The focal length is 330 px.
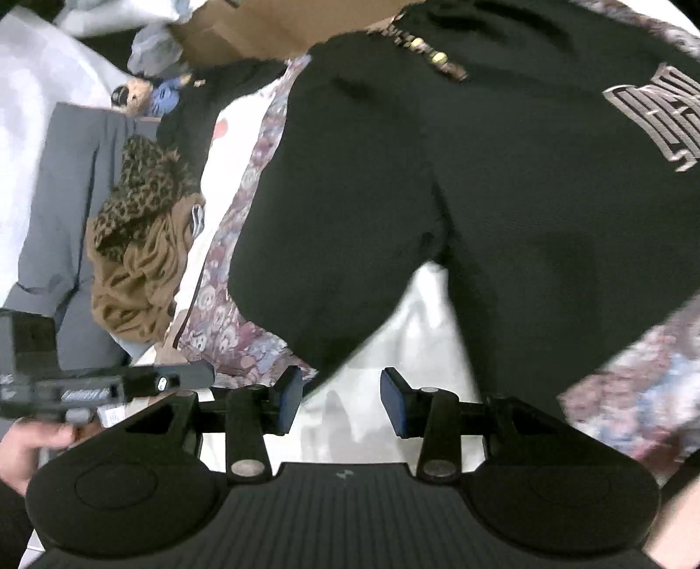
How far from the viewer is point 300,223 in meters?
0.32

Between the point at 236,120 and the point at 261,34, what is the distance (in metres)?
0.28

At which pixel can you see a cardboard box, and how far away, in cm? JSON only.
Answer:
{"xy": [262, 26], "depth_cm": 54.7}

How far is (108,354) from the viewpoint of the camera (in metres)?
0.64

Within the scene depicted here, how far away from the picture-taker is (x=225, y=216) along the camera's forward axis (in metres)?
0.44

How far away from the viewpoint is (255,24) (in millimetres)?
542

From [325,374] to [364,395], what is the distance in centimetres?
4.0

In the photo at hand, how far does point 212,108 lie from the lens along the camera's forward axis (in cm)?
57.0

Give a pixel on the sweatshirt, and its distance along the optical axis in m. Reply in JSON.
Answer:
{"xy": [502, 197], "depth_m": 0.179}

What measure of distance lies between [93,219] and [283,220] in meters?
0.45

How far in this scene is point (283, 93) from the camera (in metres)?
0.41

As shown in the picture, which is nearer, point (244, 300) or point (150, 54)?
point (244, 300)

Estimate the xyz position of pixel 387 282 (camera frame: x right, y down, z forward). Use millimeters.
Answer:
(28, -10, 218)

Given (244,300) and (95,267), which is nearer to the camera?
(244,300)

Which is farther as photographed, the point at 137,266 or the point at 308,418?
the point at 137,266

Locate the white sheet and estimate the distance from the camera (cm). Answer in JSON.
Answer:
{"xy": [423, 339], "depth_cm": 19.0}

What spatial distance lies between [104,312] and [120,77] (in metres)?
0.72

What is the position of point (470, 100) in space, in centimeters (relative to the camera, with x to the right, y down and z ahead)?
(10.1, -15.9, 21.5)

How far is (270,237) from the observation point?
13.72 inches

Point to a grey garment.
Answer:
(64,197)

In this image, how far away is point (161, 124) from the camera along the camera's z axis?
23.65 inches
